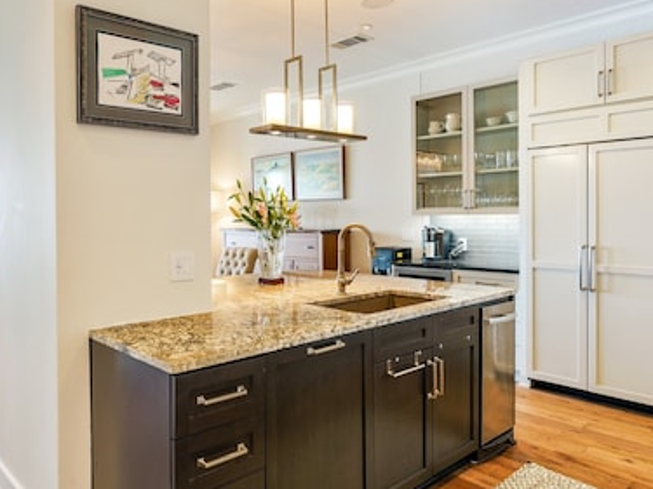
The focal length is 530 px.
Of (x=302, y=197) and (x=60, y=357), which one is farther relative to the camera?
(x=302, y=197)

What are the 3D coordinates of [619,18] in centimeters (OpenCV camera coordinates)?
(218, -172, 419)

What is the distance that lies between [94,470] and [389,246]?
4047 millimetres

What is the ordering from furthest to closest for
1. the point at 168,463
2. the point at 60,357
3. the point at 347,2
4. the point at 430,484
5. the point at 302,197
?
the point at 302,197
the point at 347,2
the point at 430,484
the point at 60,357
the point at 168,463

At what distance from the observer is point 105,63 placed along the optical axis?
6.33 ft

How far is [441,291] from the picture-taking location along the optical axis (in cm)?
317

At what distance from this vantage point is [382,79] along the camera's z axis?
18.4ft

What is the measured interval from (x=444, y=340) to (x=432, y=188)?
2709 mm

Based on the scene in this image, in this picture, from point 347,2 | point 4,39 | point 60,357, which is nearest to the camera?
point 60,357

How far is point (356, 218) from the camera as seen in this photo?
6.01m

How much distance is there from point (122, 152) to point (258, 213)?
110 centimetres

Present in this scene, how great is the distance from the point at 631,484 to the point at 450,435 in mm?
949

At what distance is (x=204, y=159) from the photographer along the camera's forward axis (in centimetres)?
232

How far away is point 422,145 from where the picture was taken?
5238 mm

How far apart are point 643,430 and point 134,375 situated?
335 centimetres

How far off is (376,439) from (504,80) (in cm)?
344

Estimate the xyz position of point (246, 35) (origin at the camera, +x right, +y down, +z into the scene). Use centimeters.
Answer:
(-68, -177, 431)

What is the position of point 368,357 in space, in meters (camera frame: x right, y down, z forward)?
(0.17, 0.48, 2.29)

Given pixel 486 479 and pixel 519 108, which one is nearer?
pixel 486 479

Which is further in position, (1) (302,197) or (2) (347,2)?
(1) (302,197)

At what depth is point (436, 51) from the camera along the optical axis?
16.3 ft

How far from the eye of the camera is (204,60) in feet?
7.49

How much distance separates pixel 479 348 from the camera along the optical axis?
3.02 m
